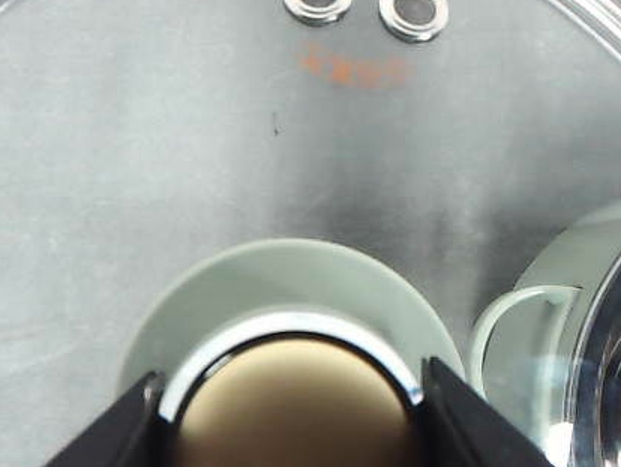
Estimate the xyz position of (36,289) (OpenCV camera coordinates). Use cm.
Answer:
(-16.8, 3.4, 42.0)

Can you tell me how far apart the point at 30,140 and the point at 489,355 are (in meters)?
0.313

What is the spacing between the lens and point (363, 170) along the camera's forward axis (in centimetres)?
43.3

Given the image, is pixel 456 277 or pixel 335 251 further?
pixel 456 277

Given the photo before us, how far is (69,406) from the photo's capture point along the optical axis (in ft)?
1.339

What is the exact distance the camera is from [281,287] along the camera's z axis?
0.120m

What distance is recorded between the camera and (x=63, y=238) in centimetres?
42.5

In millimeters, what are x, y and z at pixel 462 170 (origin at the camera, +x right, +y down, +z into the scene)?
(97, -40, 433)

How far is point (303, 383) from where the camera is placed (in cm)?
10.3

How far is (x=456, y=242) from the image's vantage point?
1.395 feet

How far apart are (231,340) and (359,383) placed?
0.068 feet

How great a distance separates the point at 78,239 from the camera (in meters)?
0.425

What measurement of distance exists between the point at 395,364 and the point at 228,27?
0.383 m

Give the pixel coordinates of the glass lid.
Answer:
(107,161)

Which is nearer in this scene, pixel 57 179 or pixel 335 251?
pixel 335 251

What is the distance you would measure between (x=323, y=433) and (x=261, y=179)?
33.9 centimetres

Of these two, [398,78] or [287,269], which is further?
[398,78]

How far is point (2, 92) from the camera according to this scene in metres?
0.441
